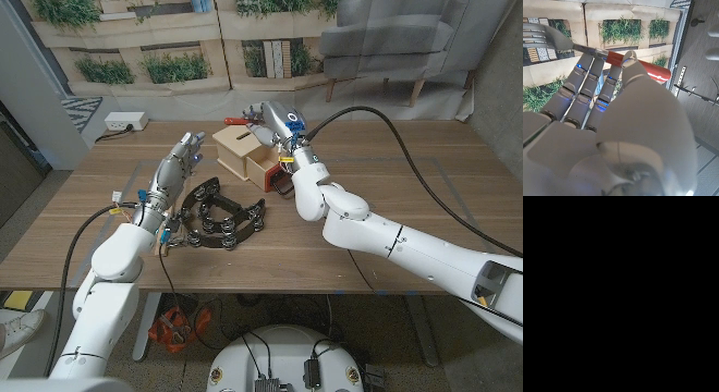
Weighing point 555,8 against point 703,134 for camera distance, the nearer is point 555,8.
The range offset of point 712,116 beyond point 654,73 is 5.3 feet.
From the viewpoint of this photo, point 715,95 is 5.6 feet away.
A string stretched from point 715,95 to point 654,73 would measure 6.4 feet.
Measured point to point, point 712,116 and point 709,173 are 2.2 feet apart.
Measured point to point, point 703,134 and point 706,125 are 0.5 feet apart.
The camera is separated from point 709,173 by 5.0 feet.
